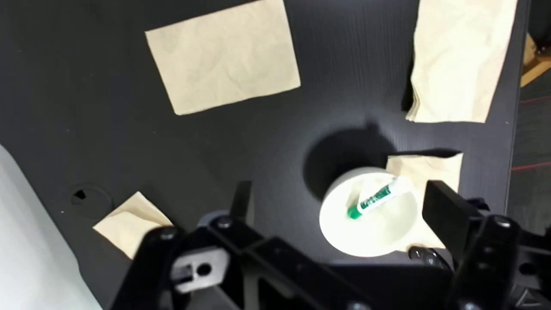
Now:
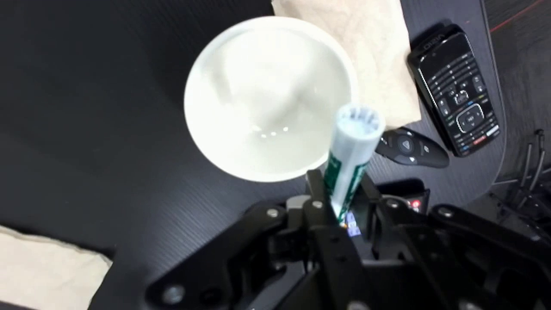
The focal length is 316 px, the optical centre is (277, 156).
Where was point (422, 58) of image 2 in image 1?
hidden
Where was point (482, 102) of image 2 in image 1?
hidden
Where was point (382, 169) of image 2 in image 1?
hidden
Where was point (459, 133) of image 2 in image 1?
hidden
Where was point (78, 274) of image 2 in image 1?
hidden
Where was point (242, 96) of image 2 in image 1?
[347, 198]
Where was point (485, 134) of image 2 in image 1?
hidden
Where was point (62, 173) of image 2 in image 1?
[218, 198]
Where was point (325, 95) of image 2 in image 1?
[396, 217]
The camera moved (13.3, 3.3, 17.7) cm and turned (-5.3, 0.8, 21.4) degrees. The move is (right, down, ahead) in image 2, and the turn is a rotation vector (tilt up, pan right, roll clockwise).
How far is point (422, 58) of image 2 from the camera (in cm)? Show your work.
Same point in image 1: hidden, so can't triangulate
Depth ~ 28.5 cm
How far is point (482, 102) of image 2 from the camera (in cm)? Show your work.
Same point in image 1: hidden, so can't triangulate
Depth ~ 31.8 cm
